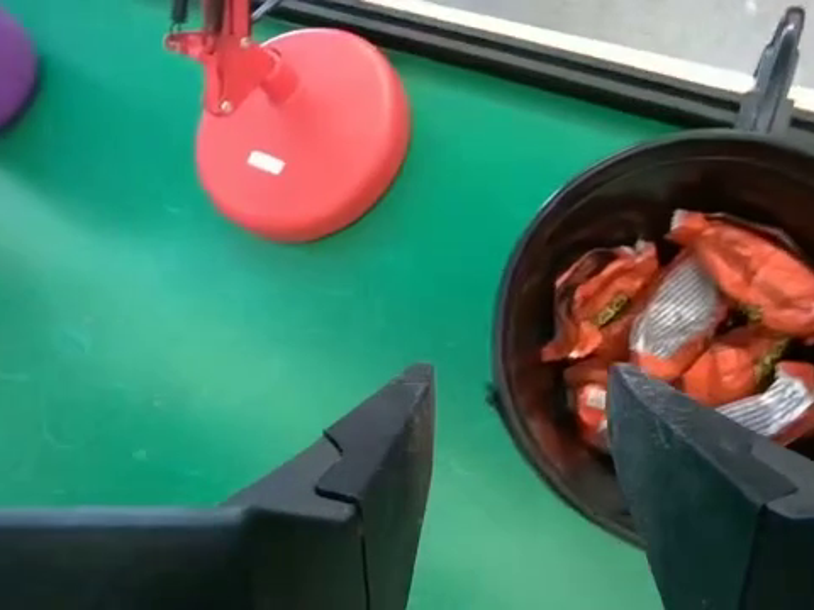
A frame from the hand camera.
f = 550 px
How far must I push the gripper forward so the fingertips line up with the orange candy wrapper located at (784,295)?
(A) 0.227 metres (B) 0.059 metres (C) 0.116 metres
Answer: C
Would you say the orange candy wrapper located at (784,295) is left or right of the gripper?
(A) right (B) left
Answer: A
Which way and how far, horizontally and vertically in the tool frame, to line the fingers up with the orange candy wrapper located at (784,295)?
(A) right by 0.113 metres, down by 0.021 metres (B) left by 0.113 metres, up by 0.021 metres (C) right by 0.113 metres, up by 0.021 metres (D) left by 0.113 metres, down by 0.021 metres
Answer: A
